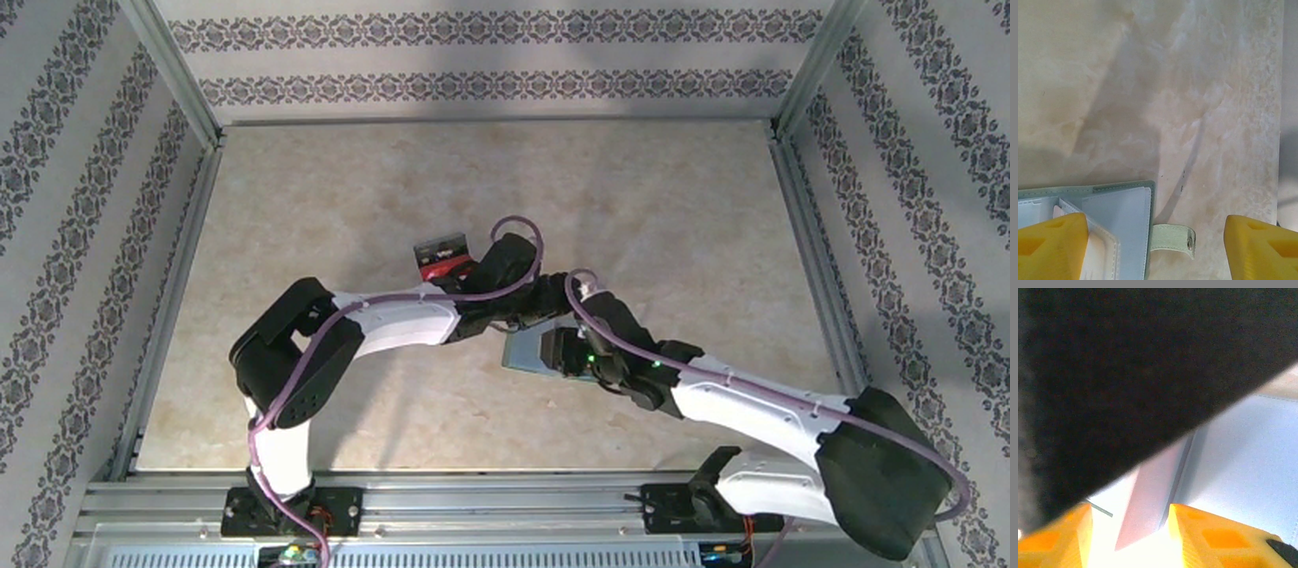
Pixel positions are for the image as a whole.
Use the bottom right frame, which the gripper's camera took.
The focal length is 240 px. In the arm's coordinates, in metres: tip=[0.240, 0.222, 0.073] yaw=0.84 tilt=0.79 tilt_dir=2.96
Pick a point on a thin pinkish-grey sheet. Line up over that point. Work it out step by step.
Thin pinkish-grey sheet: at (1150, 502)
Going straight down, the gripper lands at: (1174, 501)
Gap right in the picture ≈ -0.008 m
Gap up in the picture ≈ 0.000 m
Picture right, in the arm's axes = (cos(yaw), sin(yaw)) = (cos(0.84), sin(0.84)) = (0.667, 0.745)
Picture up, in the arm's axes = (-sin(yaw), cos(yaw)) = (-0.745, 0.667)
Move = gap right × picture right + gap up × picture up = -0.008 × (0.667, 0.745) + 0.000 × (-0.745, 0.667) = (-0.005, -0.006) m
New position = tip + move = (0.240, 0.222) + (-0.005, -0.006) = (0.235, 0.216) m
Distance to move = √((-0.005)² + (-0.006)²) = 0.008 m
Lined up before moving (within 0.02 m)? 0.008 < 0.02, so yes
